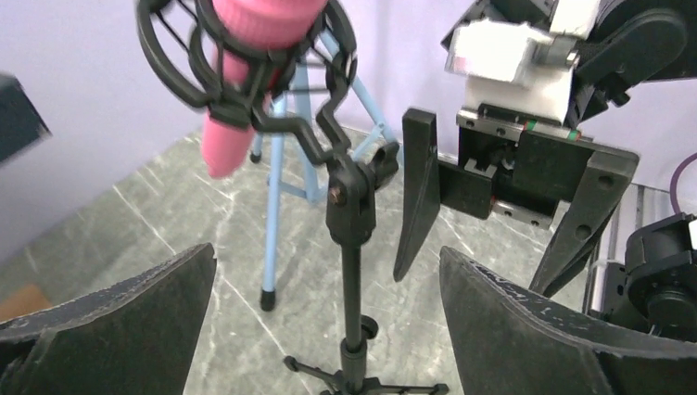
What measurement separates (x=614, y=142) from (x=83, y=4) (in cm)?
79.3

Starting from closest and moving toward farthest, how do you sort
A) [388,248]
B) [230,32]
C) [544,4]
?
[230,32] < [544,4] < [388,248]

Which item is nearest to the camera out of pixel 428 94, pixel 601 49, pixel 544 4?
pixel 601 49

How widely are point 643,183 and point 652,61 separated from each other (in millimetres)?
494

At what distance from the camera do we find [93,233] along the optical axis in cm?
57.8

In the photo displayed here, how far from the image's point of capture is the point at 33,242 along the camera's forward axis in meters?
0.568

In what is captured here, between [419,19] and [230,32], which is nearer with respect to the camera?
[230,32]

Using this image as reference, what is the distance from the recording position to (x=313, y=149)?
17.5cm

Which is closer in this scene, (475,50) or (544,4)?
(475,50)

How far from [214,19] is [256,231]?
1.468ft

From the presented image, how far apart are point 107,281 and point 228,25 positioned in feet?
1.587

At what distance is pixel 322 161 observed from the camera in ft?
0.576

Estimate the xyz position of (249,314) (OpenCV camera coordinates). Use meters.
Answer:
(-0.119, 0.141, 0.475)

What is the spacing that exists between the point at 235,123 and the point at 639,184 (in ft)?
2.261

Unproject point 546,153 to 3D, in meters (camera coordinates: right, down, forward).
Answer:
(0.117, -0.026, 0.239)

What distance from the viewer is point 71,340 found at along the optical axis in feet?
0.226

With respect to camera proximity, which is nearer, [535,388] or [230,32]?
[535,388]

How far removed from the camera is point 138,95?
2.163ft

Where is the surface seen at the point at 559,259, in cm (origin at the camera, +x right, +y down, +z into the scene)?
(12.7, 3.7, 24.0)

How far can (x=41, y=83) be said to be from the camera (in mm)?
525

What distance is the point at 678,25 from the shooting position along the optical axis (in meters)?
0.215

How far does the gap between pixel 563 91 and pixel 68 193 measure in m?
0.667

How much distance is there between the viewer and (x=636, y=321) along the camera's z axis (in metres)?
0.396
